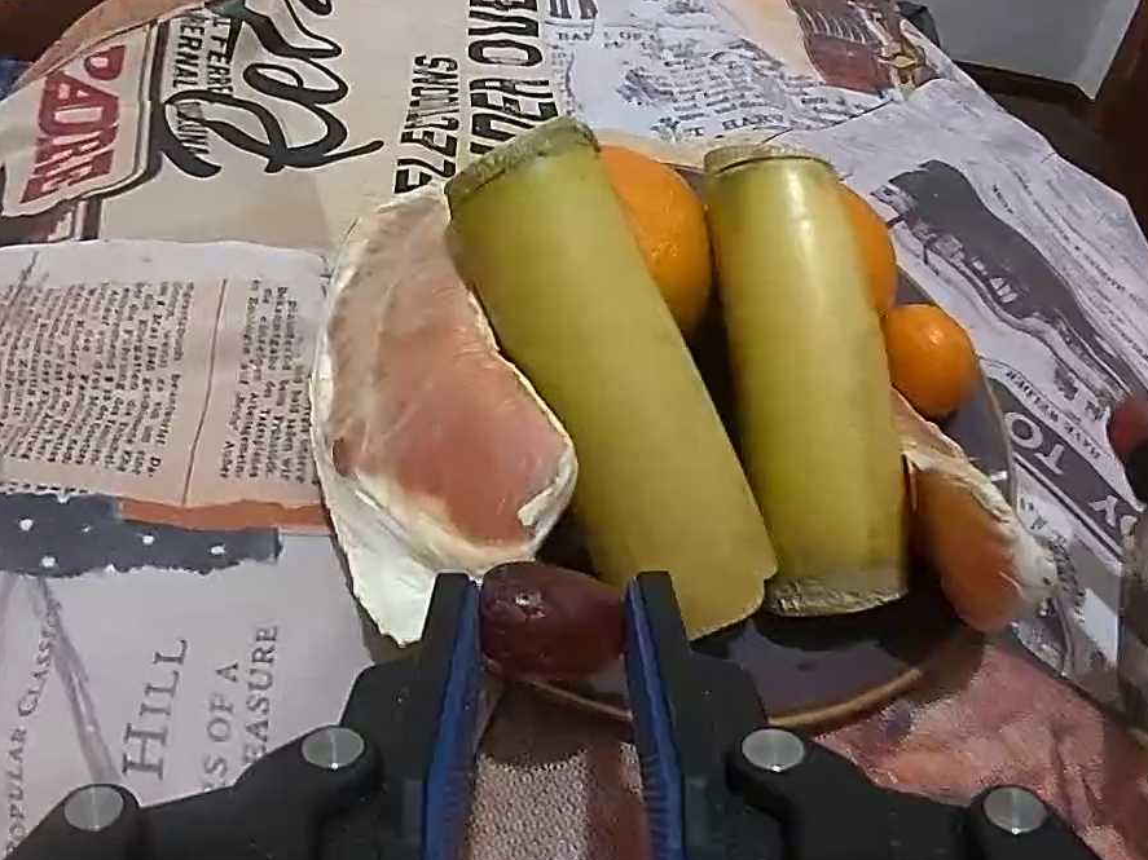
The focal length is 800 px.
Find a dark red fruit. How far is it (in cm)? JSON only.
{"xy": [545, 622], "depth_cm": 11.1}
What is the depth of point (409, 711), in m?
0.087
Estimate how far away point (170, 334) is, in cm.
20.8
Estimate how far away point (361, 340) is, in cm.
17.3
